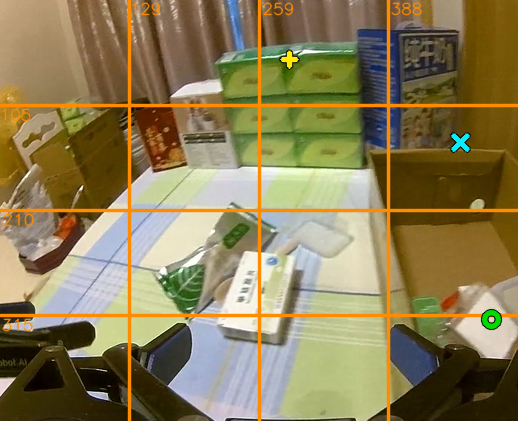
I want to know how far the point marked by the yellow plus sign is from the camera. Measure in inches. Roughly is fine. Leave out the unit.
21
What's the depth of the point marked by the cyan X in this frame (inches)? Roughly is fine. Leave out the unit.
26
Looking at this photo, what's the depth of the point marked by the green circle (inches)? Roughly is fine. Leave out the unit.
9
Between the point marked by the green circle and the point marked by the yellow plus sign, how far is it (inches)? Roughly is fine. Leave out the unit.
20
